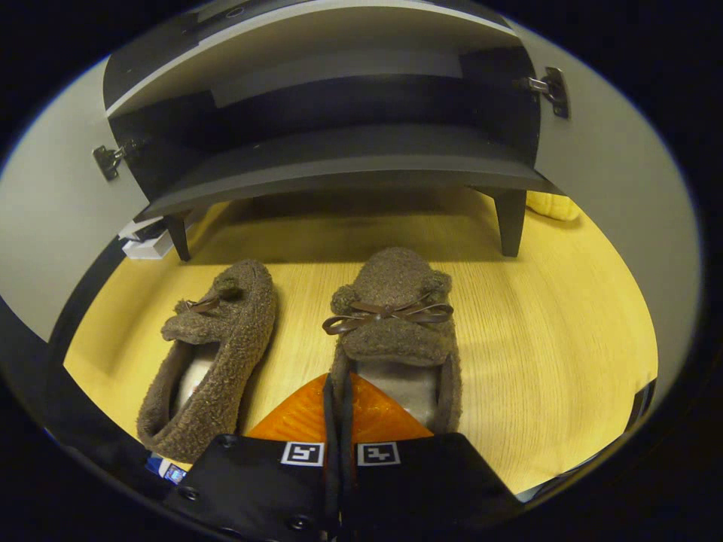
shallower of the surface at (x=421, y=395) and the surface at (x=264, y=216): the surface at (x=421, y=395)
the surface at (x=276, y=151) depth from viewpoint: 26.6 cm
farther item, the surface at (x=348, y=389) vs the surface at (x=368, y=209): the surface at (x=368, y=209)
the surface at (x=158, y=310) distance from viewpoint: 24.3 cm
the surface at (x=460, y=329) z-depth: 19.9 cm
